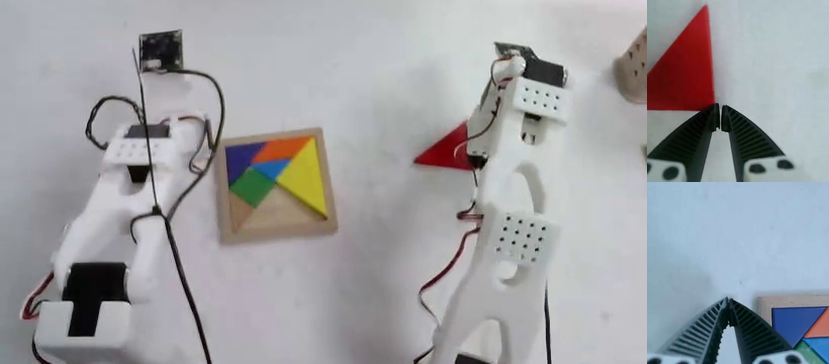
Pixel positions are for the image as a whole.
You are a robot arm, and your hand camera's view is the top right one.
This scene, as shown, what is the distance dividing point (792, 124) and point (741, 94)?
48 mm

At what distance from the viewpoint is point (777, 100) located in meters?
0.129

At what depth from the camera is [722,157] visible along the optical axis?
160 mm

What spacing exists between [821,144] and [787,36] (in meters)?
0.096

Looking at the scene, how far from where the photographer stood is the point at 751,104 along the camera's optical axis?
0.130 metres

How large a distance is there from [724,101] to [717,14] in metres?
0.061

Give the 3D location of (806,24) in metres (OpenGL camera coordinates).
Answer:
(0.043, 0.042, -0.111)

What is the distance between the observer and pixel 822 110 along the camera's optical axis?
0.439ft

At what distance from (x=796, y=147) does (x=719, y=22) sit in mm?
118

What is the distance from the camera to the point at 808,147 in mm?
150

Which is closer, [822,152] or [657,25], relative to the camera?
[657,25]

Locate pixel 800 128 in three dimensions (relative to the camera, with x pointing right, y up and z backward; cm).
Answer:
(5.0, -3.0, -14.0)

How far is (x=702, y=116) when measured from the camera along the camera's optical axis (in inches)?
4.39

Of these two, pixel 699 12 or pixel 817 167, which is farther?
pixel 817 167

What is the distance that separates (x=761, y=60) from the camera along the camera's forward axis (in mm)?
117

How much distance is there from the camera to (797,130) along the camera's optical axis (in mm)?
141
